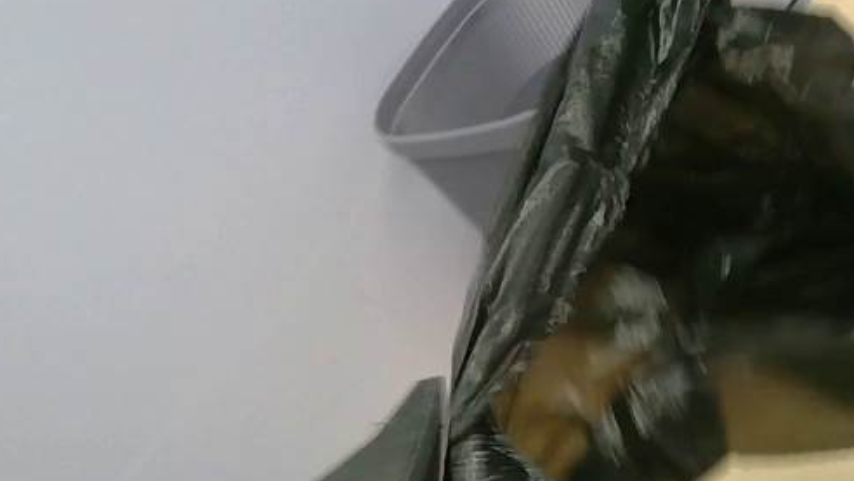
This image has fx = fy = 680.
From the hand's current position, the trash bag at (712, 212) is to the right.
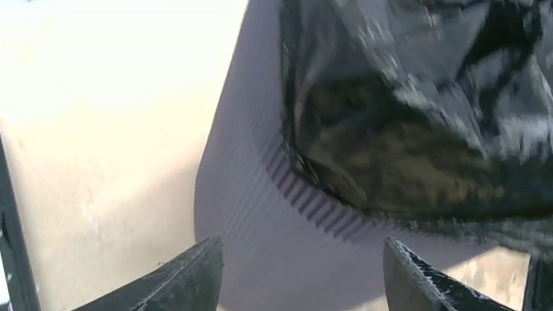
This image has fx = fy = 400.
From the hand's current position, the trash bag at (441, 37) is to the right.
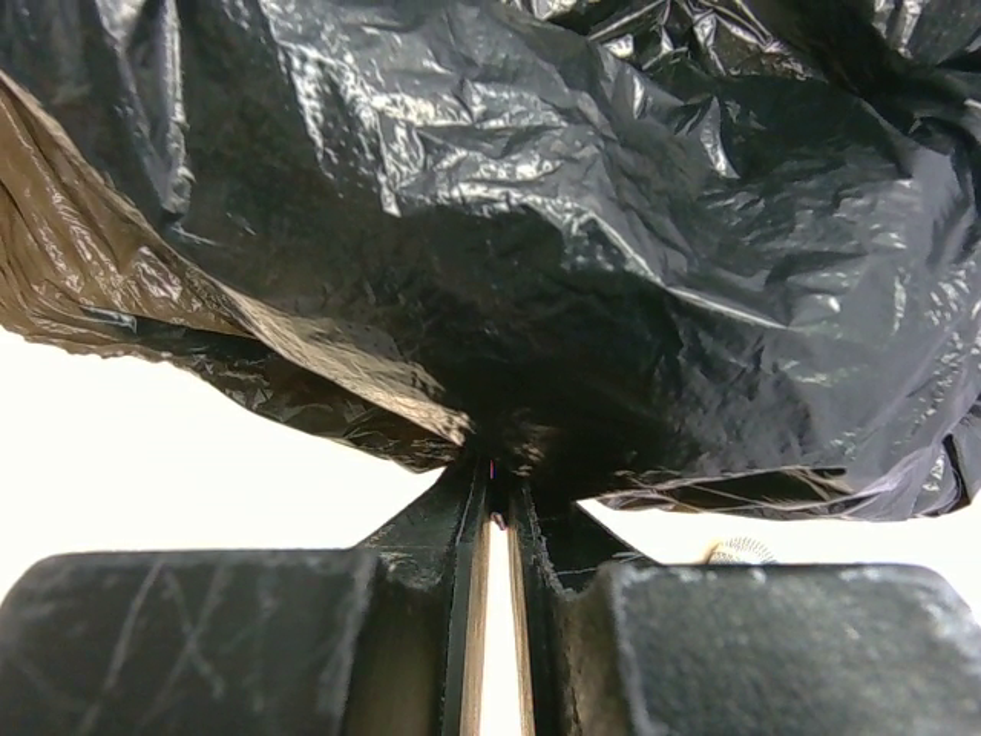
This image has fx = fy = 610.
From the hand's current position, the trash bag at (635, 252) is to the right.
